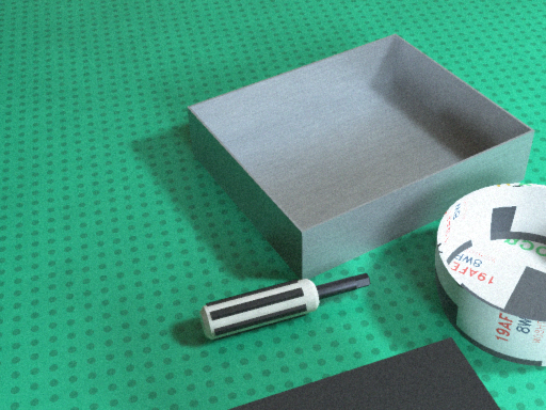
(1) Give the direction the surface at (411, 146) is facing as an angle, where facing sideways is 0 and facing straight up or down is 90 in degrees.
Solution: 90
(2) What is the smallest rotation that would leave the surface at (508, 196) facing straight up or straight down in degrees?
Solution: 89
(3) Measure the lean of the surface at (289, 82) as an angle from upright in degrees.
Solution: 0
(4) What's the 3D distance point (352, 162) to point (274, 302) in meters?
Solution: 0.177
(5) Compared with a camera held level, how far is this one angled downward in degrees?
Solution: 42
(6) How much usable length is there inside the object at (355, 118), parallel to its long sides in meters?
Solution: 0.200
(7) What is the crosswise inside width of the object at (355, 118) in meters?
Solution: 0.166
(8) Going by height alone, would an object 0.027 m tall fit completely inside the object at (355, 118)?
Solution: Yes.
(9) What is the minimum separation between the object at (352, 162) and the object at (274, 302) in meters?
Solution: 0.012
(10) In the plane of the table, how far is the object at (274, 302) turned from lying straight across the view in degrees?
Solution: 18
